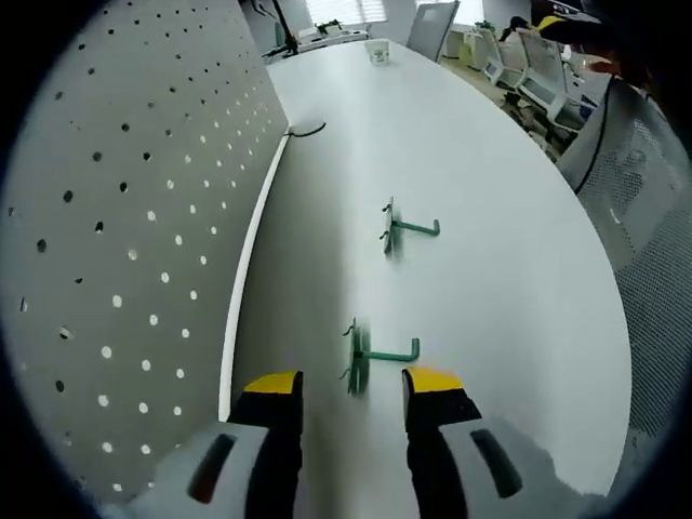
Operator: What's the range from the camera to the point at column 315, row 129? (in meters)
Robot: 0.286 meters from the camera.
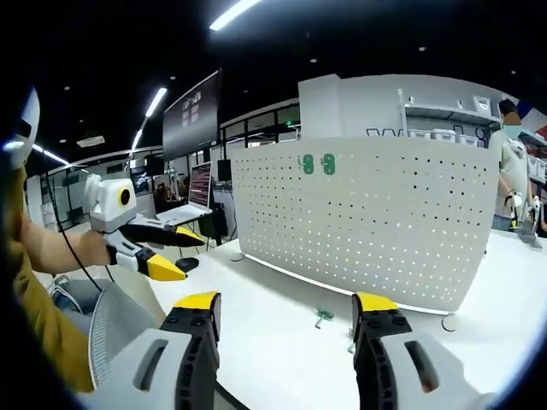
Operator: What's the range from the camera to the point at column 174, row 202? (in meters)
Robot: 3.311 meters from the camera.
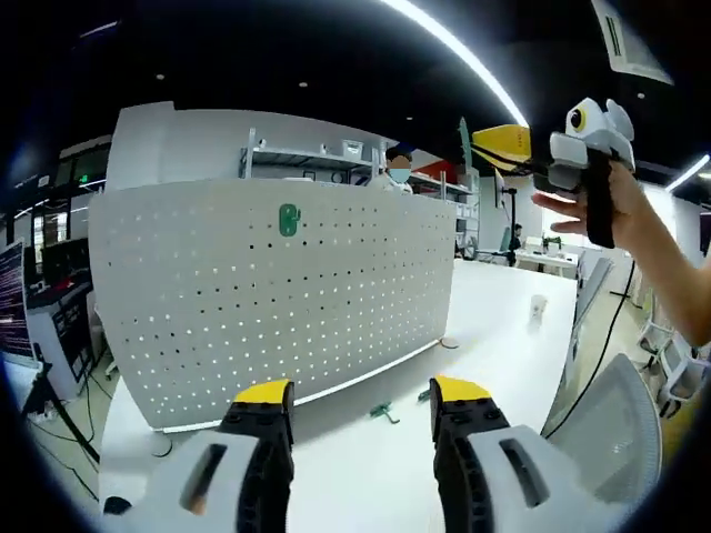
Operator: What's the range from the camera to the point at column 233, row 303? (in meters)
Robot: 0.276 meters from the camera.
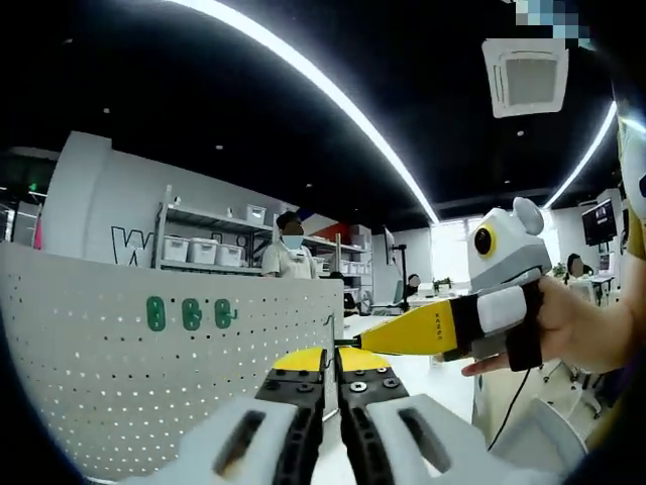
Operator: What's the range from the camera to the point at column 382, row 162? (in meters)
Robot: 3.013 meters from the camera.
